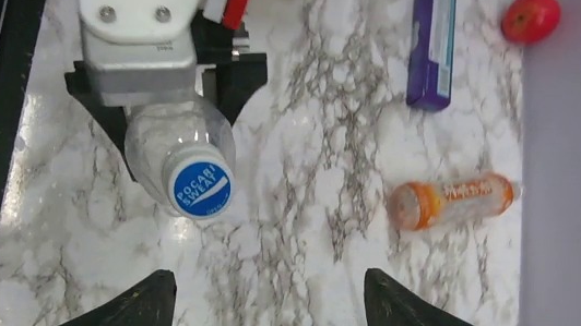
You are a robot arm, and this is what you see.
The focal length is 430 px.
The orange bottle: how wide?
A. 5.3 cm
B. 2.8 cm
A

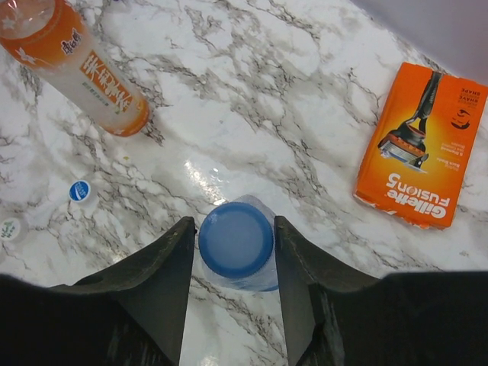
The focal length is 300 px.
The blue cap at column 236, row 232: how wide?
A. 5.5 cm
B. 9.9 cm
C. 3.0 cm
C

